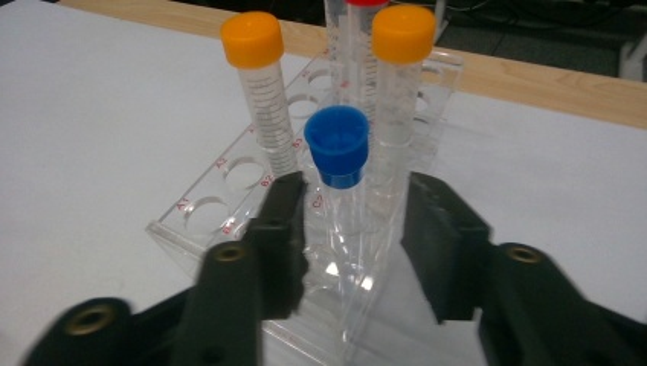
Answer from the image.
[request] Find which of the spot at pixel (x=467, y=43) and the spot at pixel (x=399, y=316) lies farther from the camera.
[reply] the spot at pixel (x=467, y=43)
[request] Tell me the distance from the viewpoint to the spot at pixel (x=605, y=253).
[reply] about 6.9 inches
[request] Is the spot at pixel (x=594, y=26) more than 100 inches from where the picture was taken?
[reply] nope
